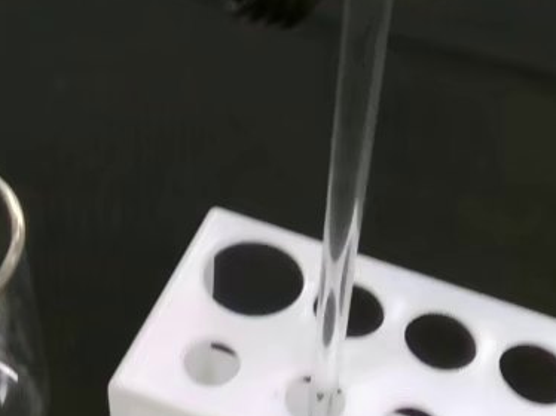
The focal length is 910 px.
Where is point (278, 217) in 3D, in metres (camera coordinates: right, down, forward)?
(0.000, 0.004, 0.412)

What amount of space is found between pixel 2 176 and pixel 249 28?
0.162 metres

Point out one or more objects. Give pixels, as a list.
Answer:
- rod (344,204)

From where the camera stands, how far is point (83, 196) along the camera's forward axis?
16.22 inches

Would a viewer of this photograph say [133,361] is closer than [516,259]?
Yes

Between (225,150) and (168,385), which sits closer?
(168,385)

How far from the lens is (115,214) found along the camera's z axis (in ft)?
1.333

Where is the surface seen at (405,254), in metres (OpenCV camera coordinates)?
(0.057, 0.021, 0.402)

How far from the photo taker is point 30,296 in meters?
0.292

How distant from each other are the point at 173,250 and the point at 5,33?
0.172m

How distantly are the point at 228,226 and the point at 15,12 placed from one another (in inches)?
10.44

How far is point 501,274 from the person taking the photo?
0.399 metres

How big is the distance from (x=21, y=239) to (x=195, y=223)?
14.1 centimetres

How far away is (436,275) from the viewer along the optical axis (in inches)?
15.59

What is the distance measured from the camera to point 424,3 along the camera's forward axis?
1.744 ft

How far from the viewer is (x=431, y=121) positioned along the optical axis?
46.2 cm

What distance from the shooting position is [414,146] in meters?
0.449
